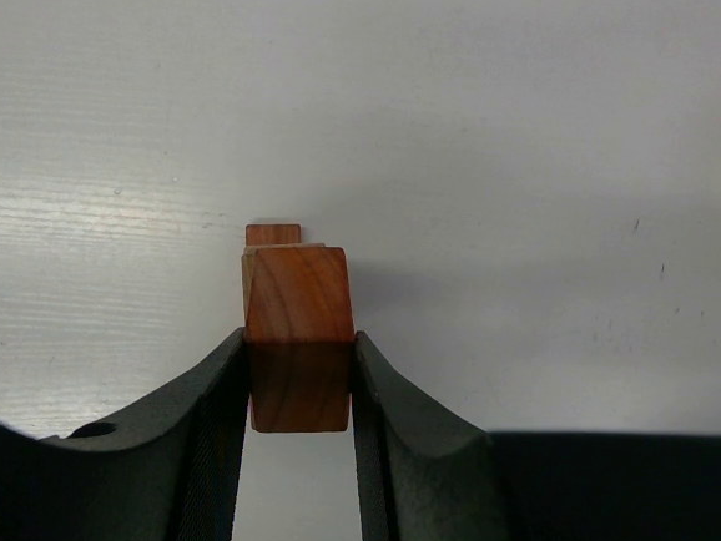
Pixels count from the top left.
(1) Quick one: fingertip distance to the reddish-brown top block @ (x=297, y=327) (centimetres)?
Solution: approx. 1 centimetre
